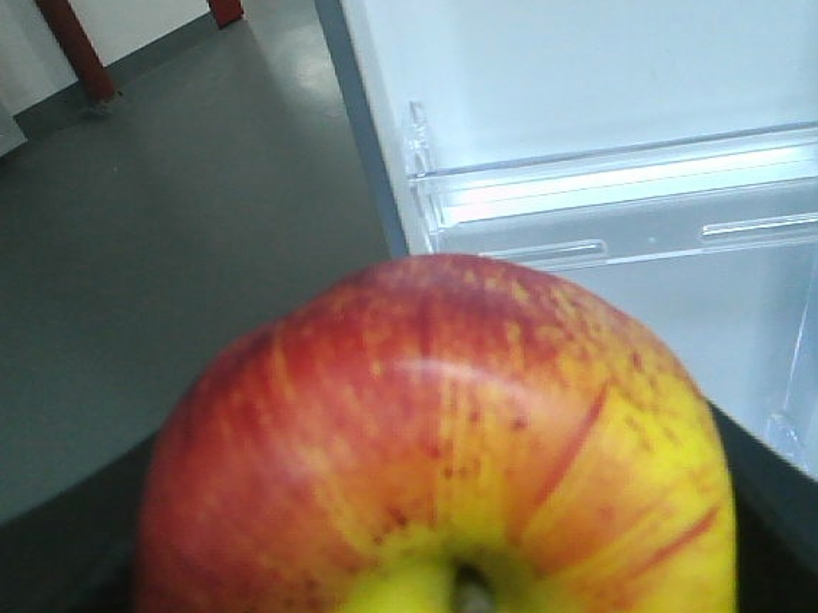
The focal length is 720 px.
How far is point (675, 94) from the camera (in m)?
0.455
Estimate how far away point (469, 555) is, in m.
0.072
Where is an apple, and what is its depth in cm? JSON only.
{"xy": [456, 435], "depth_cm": 7.1}
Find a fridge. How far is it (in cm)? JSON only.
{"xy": [662, 112], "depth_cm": 46.1}
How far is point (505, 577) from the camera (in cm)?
7.3
